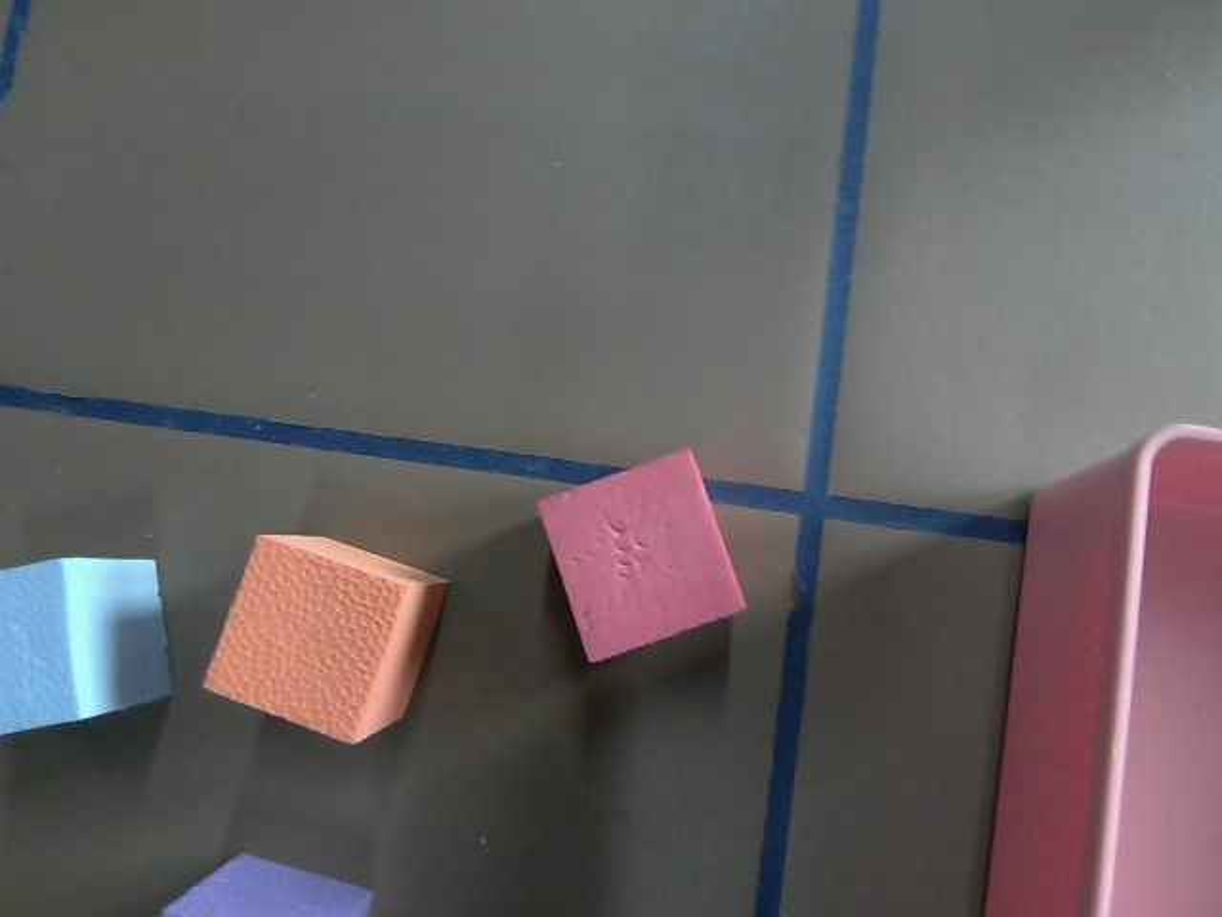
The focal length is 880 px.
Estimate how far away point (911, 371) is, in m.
0.378
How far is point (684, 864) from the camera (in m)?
0.362
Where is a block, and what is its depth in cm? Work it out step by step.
Position in the image: (638, 545)
Edges: (612, 476), (667, 635)
Size in the image = √((667 - 612)² + (635 - 476)²) = 168 px
Real size ≈ 6.0 cm
Distance from the camera = focal length × real size / size in the image = 880 × 6.0 / 168 = 31.4 cm
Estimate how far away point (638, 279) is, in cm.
39.0
